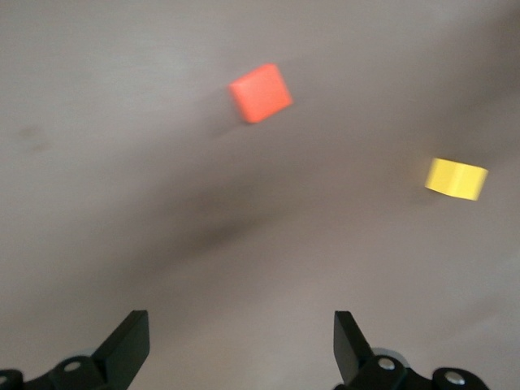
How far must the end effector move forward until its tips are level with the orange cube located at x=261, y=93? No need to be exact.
Roughly 20 centimeters ahead of the tips.
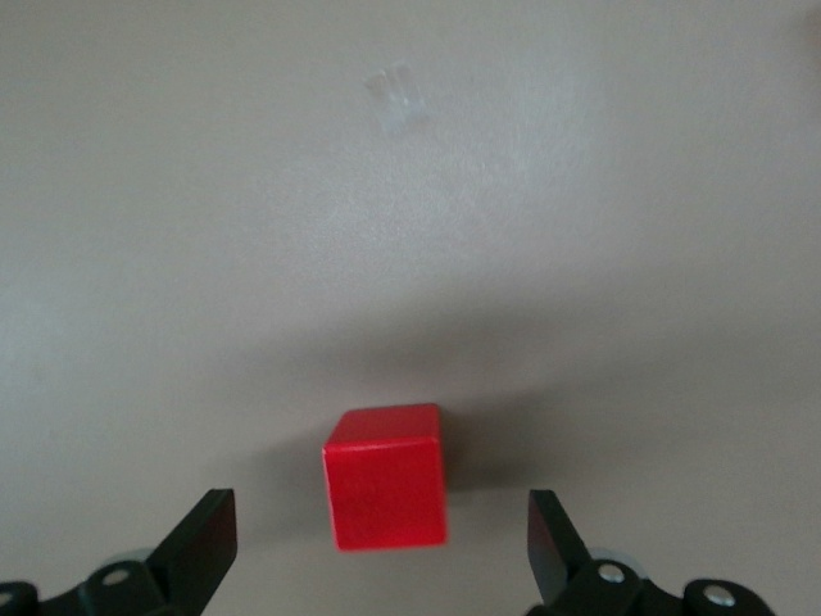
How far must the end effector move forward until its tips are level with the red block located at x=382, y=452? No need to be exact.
Roughly 4 centimeters ahead of the tips.
